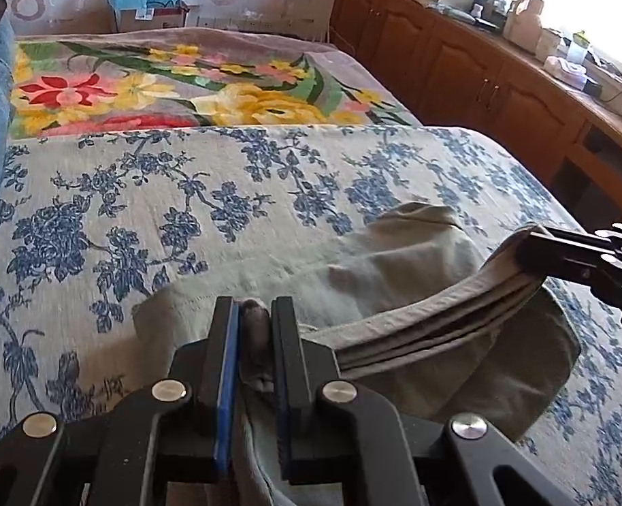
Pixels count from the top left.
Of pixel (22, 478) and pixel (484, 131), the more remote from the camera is pixel (484, 131).
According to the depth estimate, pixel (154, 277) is 213 millimetres from the camera.
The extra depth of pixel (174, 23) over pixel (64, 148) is 1260 millimetres.
